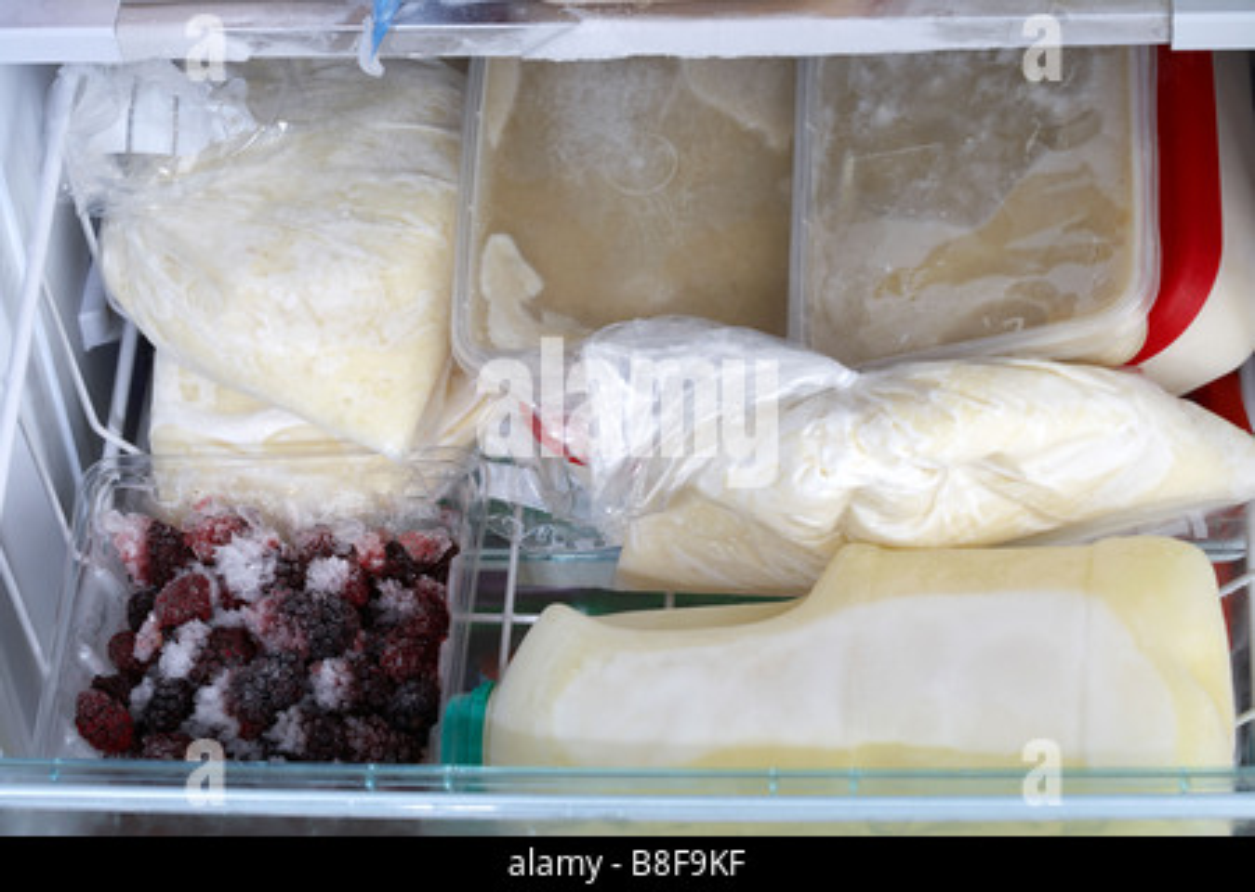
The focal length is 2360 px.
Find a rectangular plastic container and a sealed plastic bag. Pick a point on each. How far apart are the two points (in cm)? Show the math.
Rectangular plastic container: at (255, 497), depth ~ 78.7 cm
Sealed plastic bag: at (283, 229), depth ~ 75.6 cm
Difference across the image ~ 8.8 cm
Depth difference = 78.7 - 75.6 = 3.1 cm
Total distance = sqrt(difference across the image**2 + depth difference**2) = sqrt(8.8**2 + 3.1**2) = 9.3 cm
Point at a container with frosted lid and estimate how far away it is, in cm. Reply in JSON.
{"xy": [977, 207], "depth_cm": 74.4}
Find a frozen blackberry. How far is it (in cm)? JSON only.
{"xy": [305, 623], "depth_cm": 73.7}
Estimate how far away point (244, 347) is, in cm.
74.8
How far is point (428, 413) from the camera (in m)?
0.785
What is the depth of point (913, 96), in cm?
76.5
